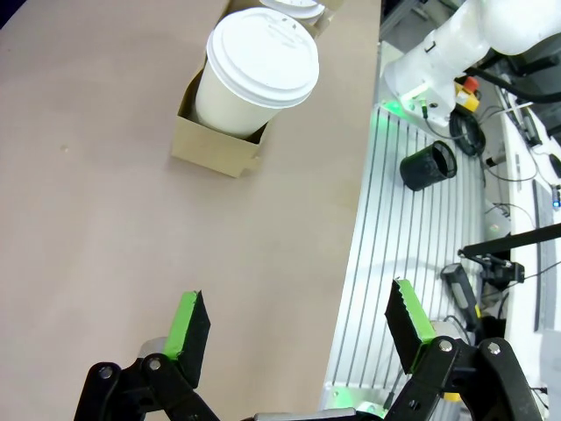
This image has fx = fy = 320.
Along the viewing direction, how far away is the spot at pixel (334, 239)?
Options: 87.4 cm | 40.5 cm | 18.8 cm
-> 40.5 cm
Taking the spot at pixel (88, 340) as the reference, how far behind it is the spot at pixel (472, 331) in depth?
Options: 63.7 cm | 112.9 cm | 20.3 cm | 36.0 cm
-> 36.0 cm
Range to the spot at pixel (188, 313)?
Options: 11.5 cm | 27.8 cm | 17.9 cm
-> 11.5 cm
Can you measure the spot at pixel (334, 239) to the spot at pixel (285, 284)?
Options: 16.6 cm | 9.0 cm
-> 9.0 cm
